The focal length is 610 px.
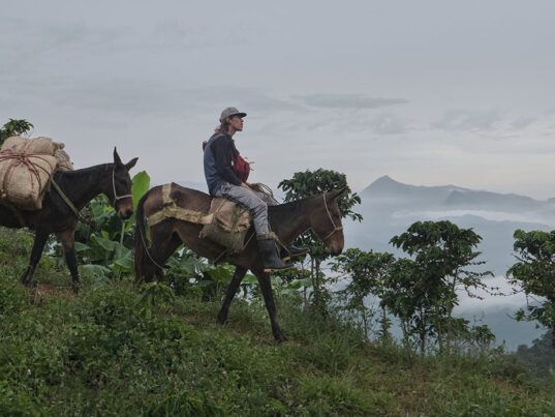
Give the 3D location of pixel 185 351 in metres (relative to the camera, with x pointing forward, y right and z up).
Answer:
(5.95, -0.90, -1.40)

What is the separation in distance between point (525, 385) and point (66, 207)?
6.29 metres

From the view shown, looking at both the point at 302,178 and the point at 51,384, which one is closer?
the point at 51,384

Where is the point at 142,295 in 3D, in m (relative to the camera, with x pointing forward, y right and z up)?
(6.72, -1.50, -0.96)

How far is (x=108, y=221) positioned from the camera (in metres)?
12.0

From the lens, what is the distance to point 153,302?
6562 millimetres

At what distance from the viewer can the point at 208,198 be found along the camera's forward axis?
7.94 meters

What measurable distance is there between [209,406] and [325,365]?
212 cm

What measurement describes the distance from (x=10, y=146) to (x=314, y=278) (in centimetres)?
491

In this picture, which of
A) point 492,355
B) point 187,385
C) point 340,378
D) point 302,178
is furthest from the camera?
point 302,178

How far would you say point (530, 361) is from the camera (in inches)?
323

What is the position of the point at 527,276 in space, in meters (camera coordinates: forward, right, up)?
(8.40, 3.41, -0.93)

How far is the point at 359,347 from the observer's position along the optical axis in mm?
7967

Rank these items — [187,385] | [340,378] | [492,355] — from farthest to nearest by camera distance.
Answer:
1. [492,355]
2. [340,378]
3. [187,385]

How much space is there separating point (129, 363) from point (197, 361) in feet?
2.13

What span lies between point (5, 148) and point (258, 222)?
12.5 feet

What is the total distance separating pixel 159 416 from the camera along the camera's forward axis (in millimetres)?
5021

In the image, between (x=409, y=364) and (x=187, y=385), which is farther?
(x=409, y=364)

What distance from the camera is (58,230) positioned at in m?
8.25

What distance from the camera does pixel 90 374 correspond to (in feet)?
18.4

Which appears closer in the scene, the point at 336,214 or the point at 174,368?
the point at 174,368

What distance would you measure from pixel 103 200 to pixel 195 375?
804 cm

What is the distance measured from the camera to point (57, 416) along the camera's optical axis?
4920 mm
